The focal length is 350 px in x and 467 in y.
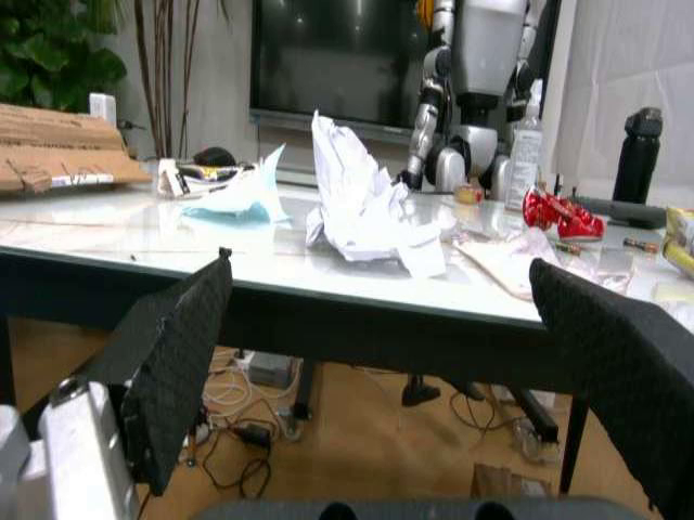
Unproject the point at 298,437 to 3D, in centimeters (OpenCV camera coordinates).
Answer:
(-18.4, 51.3, 136.8)

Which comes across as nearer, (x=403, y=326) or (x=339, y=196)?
(x=403, y=326)

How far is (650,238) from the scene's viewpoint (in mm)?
695

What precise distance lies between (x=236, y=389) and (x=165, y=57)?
1.77m

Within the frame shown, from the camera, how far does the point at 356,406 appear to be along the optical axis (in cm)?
159.7

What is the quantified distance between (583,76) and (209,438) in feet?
7.95

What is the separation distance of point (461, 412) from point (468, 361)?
155.8cm

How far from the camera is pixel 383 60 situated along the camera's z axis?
7.775 ft

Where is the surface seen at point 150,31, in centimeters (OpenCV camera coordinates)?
(-132.7, -117.3, 234.7)

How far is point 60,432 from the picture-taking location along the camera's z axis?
6.1cm

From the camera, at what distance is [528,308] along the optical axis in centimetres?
26.9

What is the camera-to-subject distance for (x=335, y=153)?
1.163ft

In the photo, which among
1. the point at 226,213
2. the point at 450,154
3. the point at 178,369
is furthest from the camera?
the point at 450,154

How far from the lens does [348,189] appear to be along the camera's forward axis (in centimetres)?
36.3

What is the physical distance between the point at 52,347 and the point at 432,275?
2029 millimetres

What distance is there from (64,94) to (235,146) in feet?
3.41

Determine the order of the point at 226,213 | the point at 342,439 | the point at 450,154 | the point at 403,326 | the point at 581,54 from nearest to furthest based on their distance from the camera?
the point at 403,326
the point at 226,213
the point at 450,154
the point at 342,439
the point at 581,54

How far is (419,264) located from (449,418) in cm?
147.6

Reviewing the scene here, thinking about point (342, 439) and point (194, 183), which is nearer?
point (194, 183)

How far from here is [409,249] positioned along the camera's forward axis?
1.002 feet

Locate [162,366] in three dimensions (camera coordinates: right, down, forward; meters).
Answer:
(-0.042, 0.018, 0.080)

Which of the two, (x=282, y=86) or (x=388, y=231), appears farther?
(x=282, y=86)

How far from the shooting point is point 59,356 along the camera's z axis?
1602 millimetres
